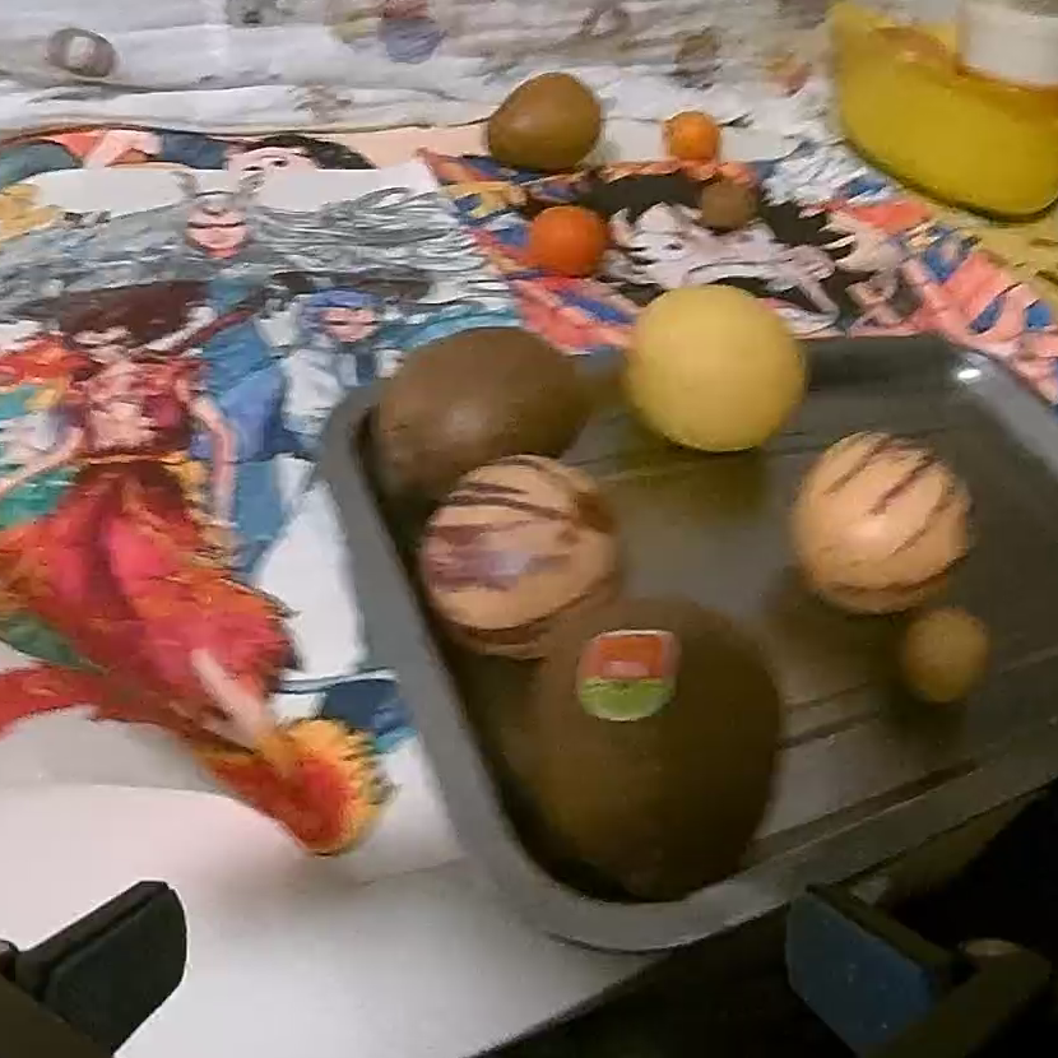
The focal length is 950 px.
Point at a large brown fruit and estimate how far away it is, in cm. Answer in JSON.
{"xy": [467, 402], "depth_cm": 25.1}
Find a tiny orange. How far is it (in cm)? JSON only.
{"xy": [566, 241], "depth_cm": 37.1}
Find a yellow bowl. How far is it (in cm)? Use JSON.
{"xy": [998, 149], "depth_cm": 46.8}
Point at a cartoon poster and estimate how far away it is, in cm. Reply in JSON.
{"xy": [70, 552], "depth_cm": 24.7}
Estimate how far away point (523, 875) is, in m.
0.189
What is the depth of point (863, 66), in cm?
49.0
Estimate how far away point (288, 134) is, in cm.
44.9
